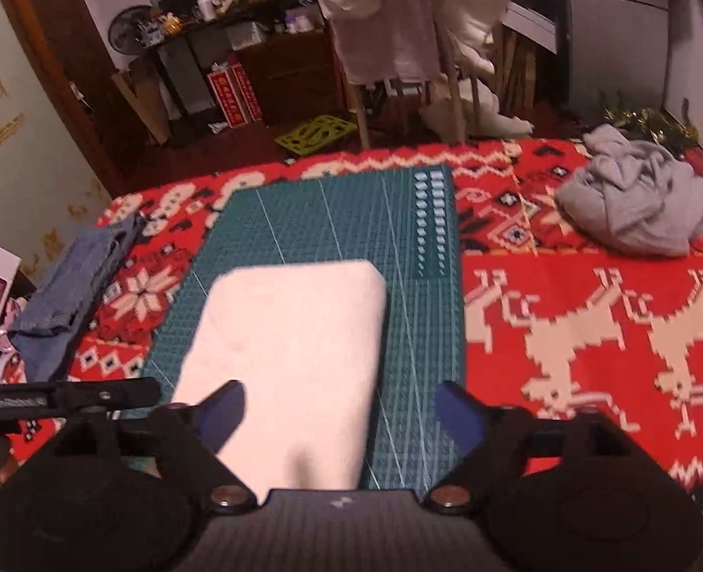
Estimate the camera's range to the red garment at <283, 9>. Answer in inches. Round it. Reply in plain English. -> I don't see the red garment anywhere in the frame.
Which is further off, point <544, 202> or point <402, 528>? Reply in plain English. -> It would be point <544, 202>.
